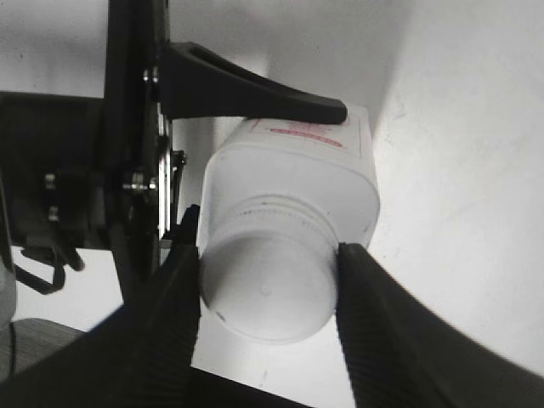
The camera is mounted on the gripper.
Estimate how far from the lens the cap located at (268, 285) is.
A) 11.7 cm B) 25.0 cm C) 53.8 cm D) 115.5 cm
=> A
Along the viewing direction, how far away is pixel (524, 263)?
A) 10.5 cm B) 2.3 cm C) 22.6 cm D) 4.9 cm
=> C
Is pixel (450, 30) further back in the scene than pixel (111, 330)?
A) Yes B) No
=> A
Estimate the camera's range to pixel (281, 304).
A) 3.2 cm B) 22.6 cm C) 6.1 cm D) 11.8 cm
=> D
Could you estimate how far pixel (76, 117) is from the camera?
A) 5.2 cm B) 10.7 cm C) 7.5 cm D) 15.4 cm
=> D
